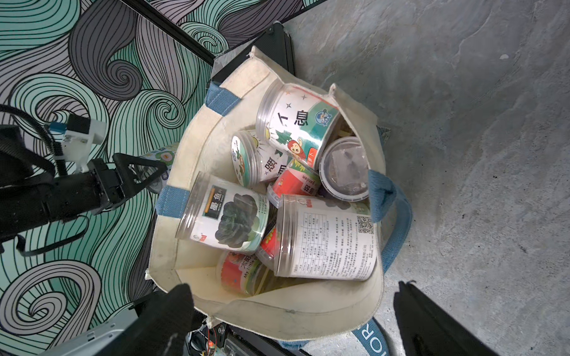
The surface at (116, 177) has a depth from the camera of 34cm.
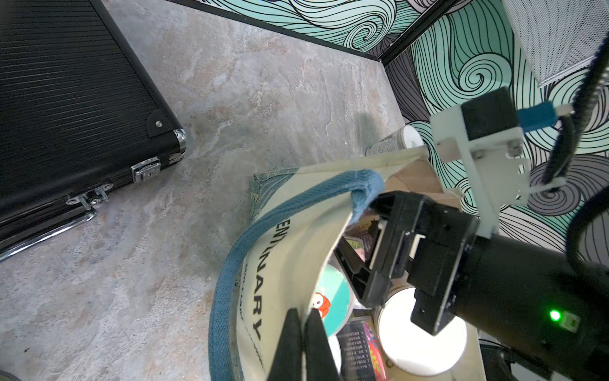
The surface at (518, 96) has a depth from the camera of 53cm.
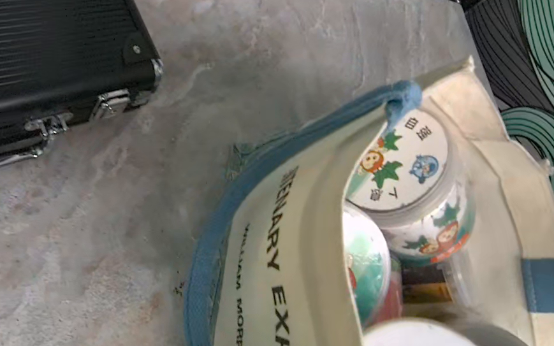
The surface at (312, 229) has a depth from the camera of 20cm.
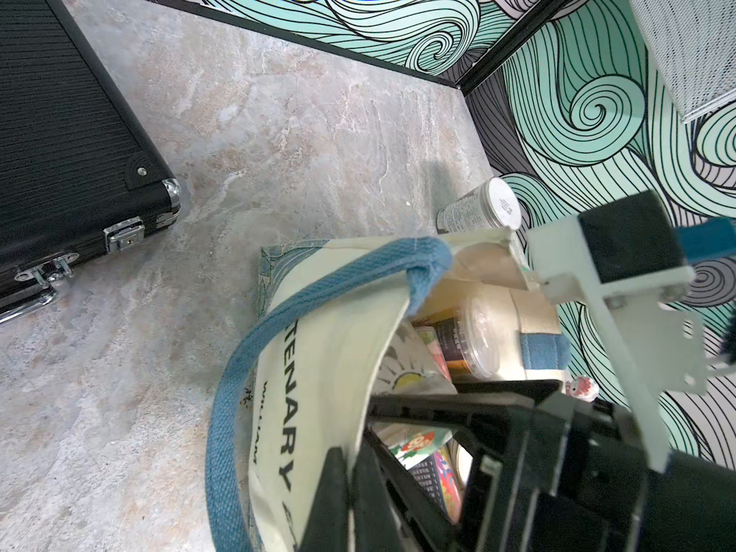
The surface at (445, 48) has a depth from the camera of 64cm.
